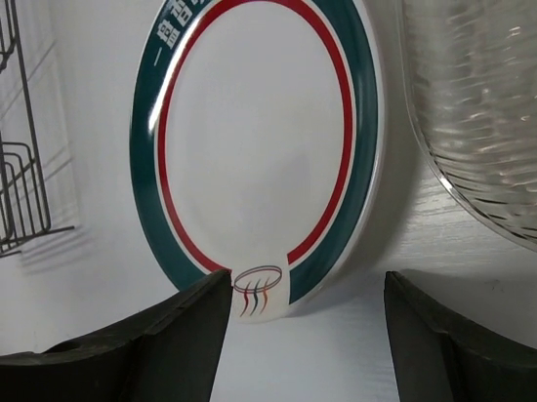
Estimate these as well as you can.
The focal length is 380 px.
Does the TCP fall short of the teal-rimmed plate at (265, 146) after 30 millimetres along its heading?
yes

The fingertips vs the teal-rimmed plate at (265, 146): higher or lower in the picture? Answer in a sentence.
The fingertips are lower in the picture.

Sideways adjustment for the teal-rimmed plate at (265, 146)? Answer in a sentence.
Measured sideways from the fingers, the position of the teal-rimmed plate at (265, 146) is 22 millimetres left.

